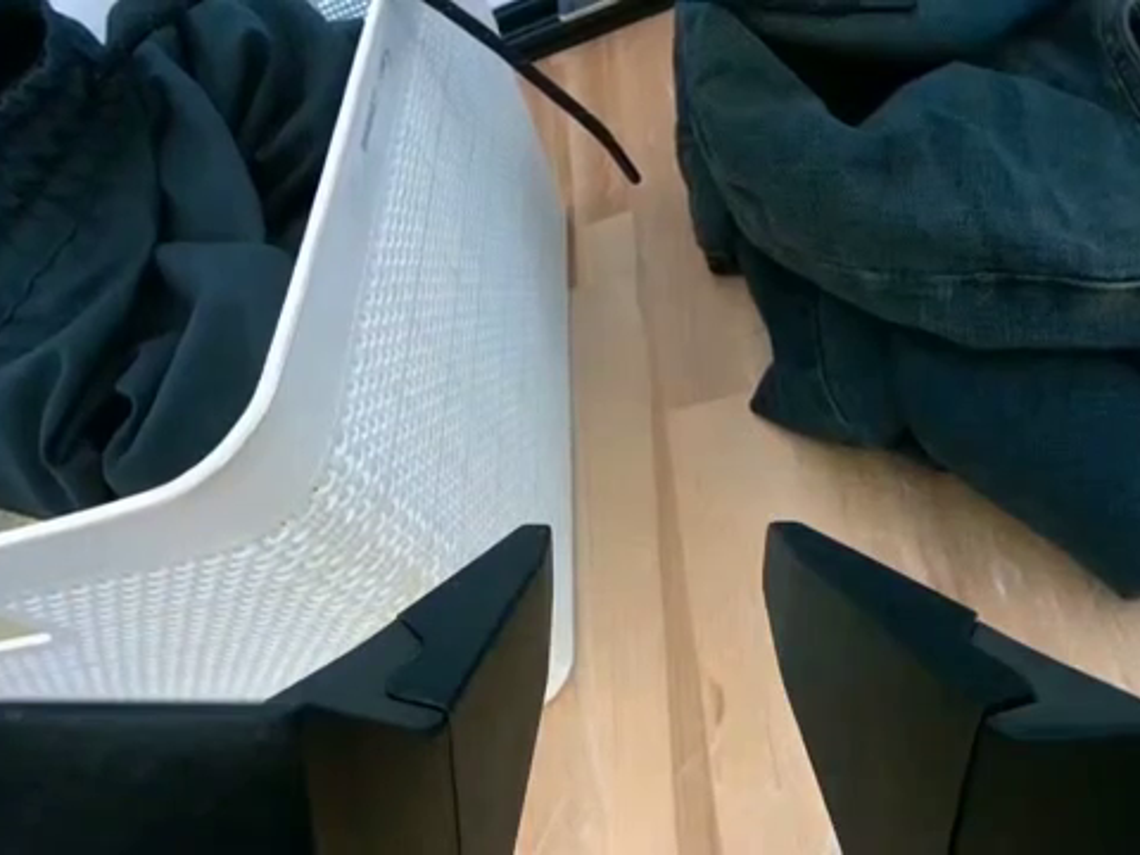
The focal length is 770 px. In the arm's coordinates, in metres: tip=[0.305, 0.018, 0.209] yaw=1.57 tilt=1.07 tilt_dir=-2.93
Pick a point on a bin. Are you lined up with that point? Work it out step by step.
Bin: at (412, 357)
Spot straight below the gripper: (841, 852)
Offset right in the image ≈ -0.082 m
Offset up in the image ≈ 0.109 m
Image right, in the arm's axes = (cos(yaw), sin(yaw)) = (cos(1.57), sin(1.57)) = (0.001, 1.000)
Image up, in the arm's axes = (-sin(yaw), cos(yaw)) = (-1.000, 0.001)
Move = offset right × image right + offset up × image up = -0.082 × (0.001, 1.000) + 0.109 × (-1.000, 0.001) = (-0.109, -0.082) m
Goal = tip + move = (0.305, 0.018) + (-0.109, -0.082) = (0.196, -0.064) m
Length of the move = √((-0.109)² + (-0.082)²) = 0.136 m
Lined up (within 0.02 m)? 0.136 ≥ 0.02, so no
